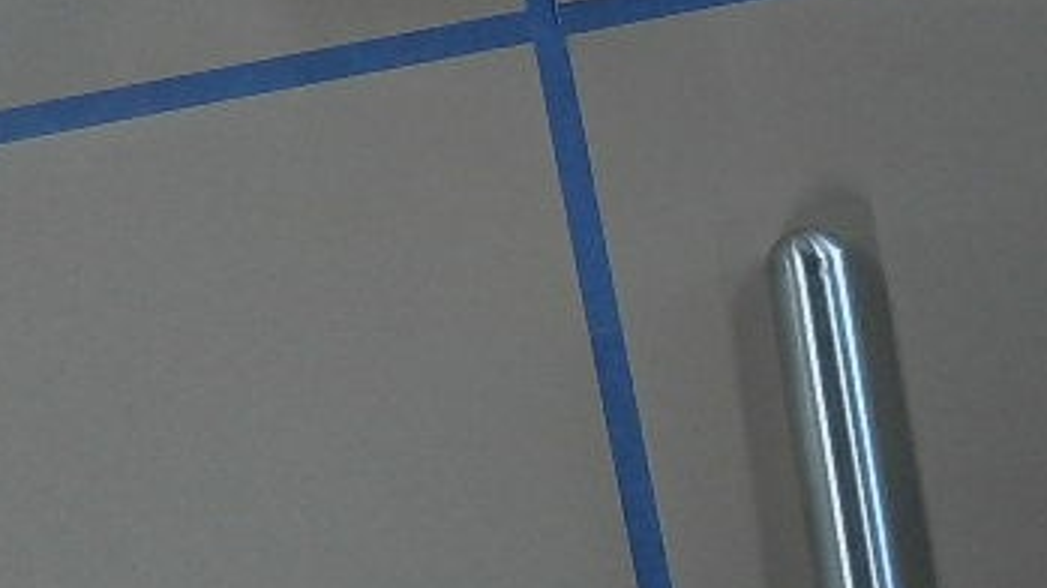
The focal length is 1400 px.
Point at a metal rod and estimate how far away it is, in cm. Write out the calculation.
Position in the image: (826, 346)
Endpoints: (815, 543), (892, 531)
Size in the image = √((892 − 815)² + (543 − 531)²) = 78 px
Physical size ≈ 2.2 cm
Distance = focal length × physical size ÷ size in the image = 1400 × 2.2 ÷ 78 = 39.5 cm
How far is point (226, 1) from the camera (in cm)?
41.2
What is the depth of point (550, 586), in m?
0.405
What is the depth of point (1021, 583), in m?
0.407
